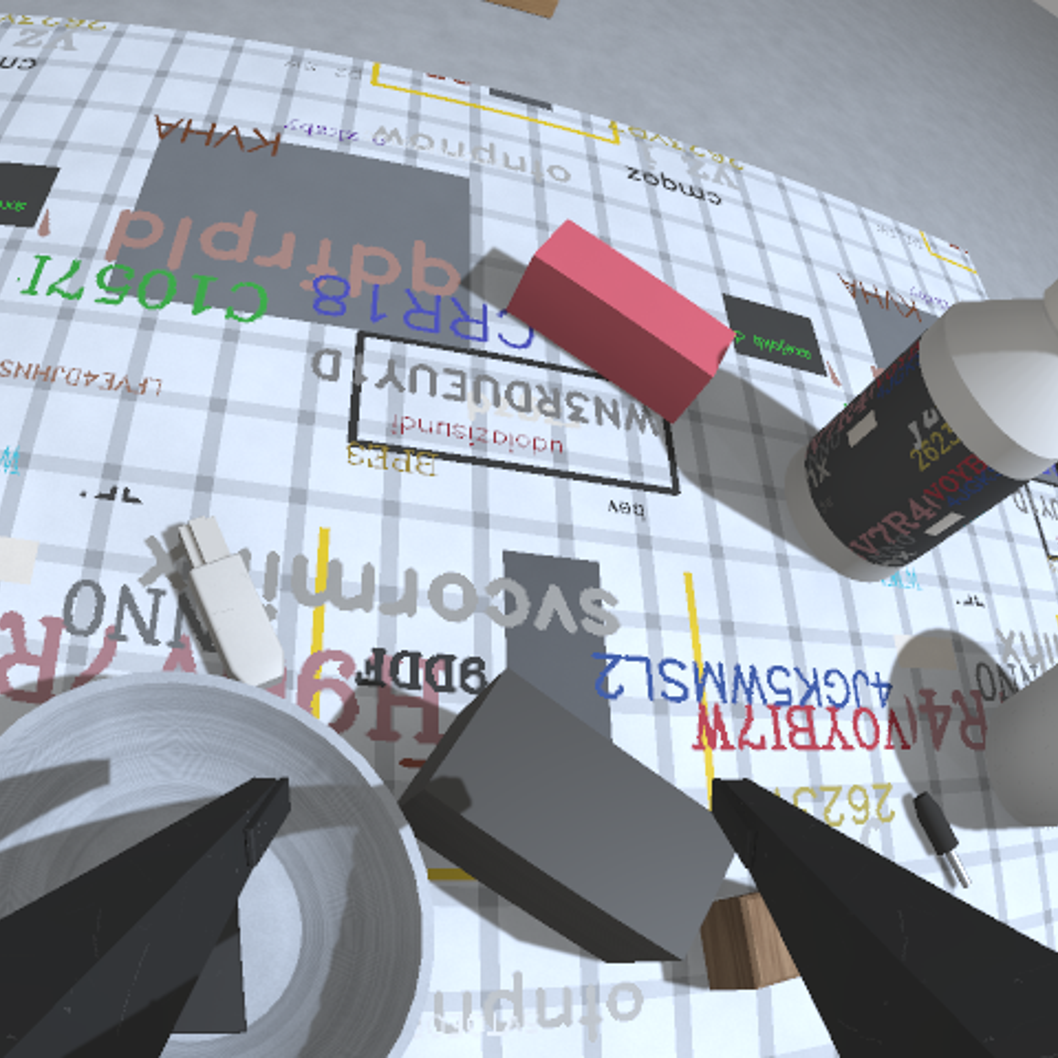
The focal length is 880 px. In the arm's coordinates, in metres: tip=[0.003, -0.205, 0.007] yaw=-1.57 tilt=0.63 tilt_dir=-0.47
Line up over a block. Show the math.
Block: at (569, 827)
Going straight down, the gripper lands at: (400, 852)
Error right in the image ≈ 0.033 m
Error up in the image ≈ 0.002 m
Image right, in the arm's axes = (cos(yaw), sin(yaw)) = (cos(-1.57), sin(-1.57)) = (0.001, -1.000)
Image up, in the arm's axes = (-sin(yaw), cos(yaw)) = (1.000, 0.001)
Move = error right × image right + error up × image up = 0.033 × (0.001, -1.000) + 0.002 × (1.000, 0.001) = (0.002, -0.033) m
Goal = tip + move = (0.003, -0.205) + (0.002, -0.033) = (0.005, -0.238) m
Distance to move = √(0.002² + (-0.033)²) = 0.033 m
Already lined up (within 0.02 m)? 0.033 ≥ 0.02, so no
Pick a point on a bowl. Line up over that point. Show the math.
Bowl: at (164, 763)
Going straight down, the gripper lands at: (400, 852)
Error right in the image ≈ -0.067 m
Error up in the image ≈ 0.016 m
Image right, in the arm's axes = (cos(yaw), sin(yaw)) = (cos(-1.57), sin(-1.57)) = (0.001, -1.000)
Image up, in the arm's axes = (-sin(yaw), cos(yaw)) = (1.000, 0.001)
Move = error right × image right + error up × image up = -0.067 × (0.001, -1.000) + 0.016 × (1.000, 0.001) = (0.016, 0.067) m
Goal = tip + move = (0.003, -0.205) + (0.016, 0.067) = (0.019, -0.138) m
Distance to move = √(0.016² + 0.067²) = 0.069 m
Already lined up (within 0.02 m)? 0.069 ≥ 0.02, so no
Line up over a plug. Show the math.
Plug: at (230, 607)
Going straight down, the gripper lands at: (400, 852)
Error right in the image ≈ -0.054 m
Error up in the image ≈ 0.063 m
Image right, in the arm's axes = (cos(yaw), sin(yaw)) = (cos(-1.57), sin(-1.57)) = (0.001, -1.000)
Image up, in the arm's axes = (-sin(yaw), cos(yaw)) = (1.000, 0.001)
Move = error right × image right + error up × image up = -0.054 × (0.001, -1.000) + 0.063 × (1.000, 0.001) = (0.063, 0.054) m
Goal = tip + move = (0.003, -0.205) + (0.063, 0.054) = (0.066, -0.151) m
Distance to move = √(0.063² + 0.054²) = 0.083 m
Already lined up (within 0.02 m)? 0.083 ≥ 0.02, so no
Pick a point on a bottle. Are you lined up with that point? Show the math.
Bottle: at (951, 426)
Going straight down, the gripper lands at: (400, 852)
Error right in the image ≈ 0.158 m
Error up in the image ≈ 0.124 m
Image right, in the arm's axes = (cos(yaw), sin(yaw)) = (cos(-1.57), sin(-1.57)) = (0.001, -1.000)
Image up, in the arm's axes = (-sin(yaw), cos(yaw)) = (1.000, 0.001)
Move = error right × image right + error up × image up = 0.158 × (0.001, -1.000) + 0.124 × (1.000, 0.001) = (0.124, -0.158) m
Goal = tip + move = (0.003, -0.205) + (0.124, -0.158) = (0.127, -0.363) m
Distance to move = √(0.124² + (-0.158)²) = 0.201 m
Lined up (within 0.02 m)? 0.201 ≥ 0.02, so no
